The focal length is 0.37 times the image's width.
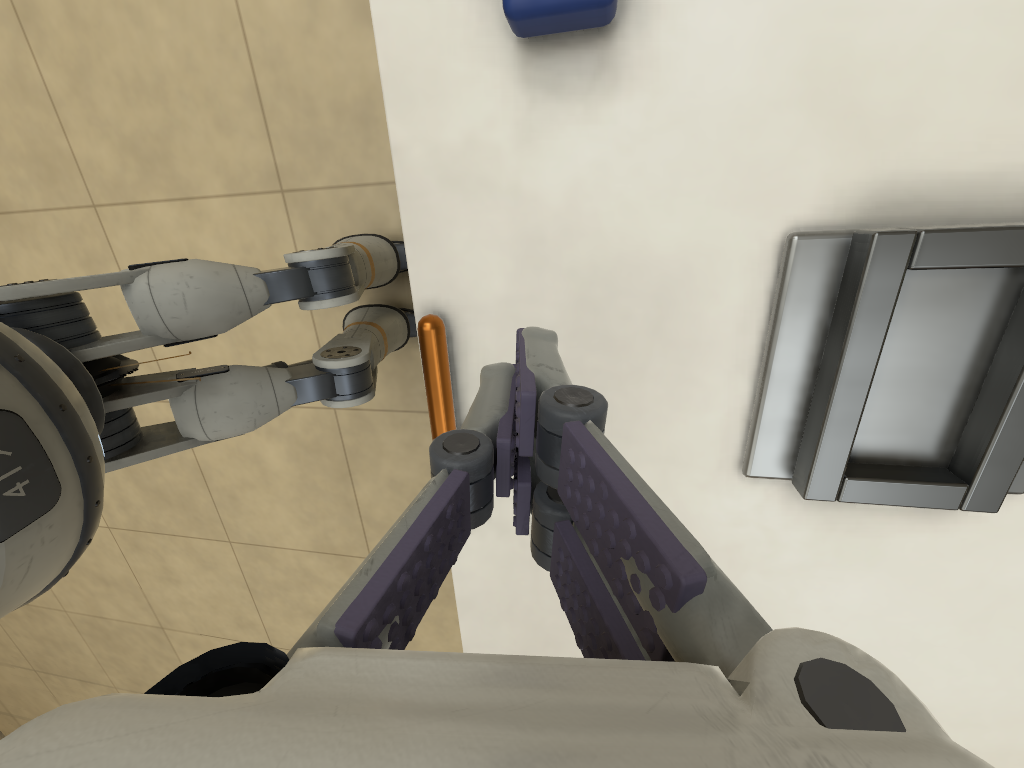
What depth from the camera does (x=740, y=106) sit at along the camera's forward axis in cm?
19.7

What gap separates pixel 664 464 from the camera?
27.8cm

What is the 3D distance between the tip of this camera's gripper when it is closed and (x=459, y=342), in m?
0.151

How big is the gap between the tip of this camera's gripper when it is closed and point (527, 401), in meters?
0.038

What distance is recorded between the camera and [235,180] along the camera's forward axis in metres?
1.025

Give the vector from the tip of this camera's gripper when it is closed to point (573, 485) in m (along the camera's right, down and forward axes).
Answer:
(0.010, 0.012, -0.052)

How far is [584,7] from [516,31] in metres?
0.035

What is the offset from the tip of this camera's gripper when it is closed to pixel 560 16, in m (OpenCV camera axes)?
(0.020, -0.169, 0.049)

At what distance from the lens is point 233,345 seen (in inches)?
48.06

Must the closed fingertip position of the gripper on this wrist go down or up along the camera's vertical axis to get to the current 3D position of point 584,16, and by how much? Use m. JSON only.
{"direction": "up", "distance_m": 0.171}

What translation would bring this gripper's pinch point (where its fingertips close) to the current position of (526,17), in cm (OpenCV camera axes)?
(0.5, -16.9, 4.9)

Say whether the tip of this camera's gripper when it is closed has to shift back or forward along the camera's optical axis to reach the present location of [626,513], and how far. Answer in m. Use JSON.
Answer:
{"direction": "back", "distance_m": 0.071}

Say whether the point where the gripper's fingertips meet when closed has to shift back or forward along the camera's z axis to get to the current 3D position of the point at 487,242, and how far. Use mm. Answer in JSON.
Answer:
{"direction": "forward", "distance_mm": 114}

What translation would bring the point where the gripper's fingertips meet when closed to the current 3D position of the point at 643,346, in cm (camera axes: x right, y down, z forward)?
(7.9, -3.1, 12.0)

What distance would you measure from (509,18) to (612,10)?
0.150ft

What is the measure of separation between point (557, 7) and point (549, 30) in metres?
0.019

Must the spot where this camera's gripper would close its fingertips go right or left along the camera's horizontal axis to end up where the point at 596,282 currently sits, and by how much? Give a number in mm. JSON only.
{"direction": "right", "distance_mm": 49}

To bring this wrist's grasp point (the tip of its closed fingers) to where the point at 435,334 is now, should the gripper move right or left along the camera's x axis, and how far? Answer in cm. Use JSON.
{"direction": "left", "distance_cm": 5.0}

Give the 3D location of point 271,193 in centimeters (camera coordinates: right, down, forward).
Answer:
(-60.3, -47.7, 102.0)

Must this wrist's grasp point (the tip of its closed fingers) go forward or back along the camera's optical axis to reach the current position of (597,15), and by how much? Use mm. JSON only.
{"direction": "forward", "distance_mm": 50}
